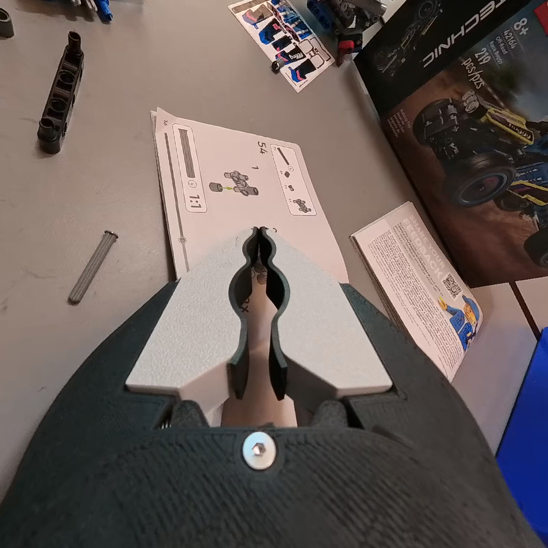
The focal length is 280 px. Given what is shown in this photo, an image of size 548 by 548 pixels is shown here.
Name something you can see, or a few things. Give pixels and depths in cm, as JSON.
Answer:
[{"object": "black beam", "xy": [61, 94], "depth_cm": 11.3}, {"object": "grey axle", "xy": [92, 267], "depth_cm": 11.1}, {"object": "open instruction booklet", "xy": [232, 173], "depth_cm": 16.1}]

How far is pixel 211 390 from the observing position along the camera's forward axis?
7.0cm

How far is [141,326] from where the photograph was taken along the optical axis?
0.078 meters

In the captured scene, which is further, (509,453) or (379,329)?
(509,453)

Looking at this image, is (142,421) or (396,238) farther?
(396,238)

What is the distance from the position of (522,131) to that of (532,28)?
65mm

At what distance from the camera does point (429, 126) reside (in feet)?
0.816

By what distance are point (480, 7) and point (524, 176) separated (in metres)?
0.126

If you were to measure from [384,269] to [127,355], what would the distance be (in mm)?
193

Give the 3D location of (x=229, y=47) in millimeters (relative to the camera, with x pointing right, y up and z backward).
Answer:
(-32, 161, -186)

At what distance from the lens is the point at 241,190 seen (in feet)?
0.528

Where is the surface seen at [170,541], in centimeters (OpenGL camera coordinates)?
(-1.5, -3.8, -4.2)

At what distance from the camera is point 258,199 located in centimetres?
16.7

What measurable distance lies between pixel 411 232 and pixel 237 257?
8.07 inches

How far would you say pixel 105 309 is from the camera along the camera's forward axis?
113 mm

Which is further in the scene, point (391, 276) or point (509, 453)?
point (509, 453)

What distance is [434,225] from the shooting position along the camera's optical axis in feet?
0.954

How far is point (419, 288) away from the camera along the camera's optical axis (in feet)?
0.772
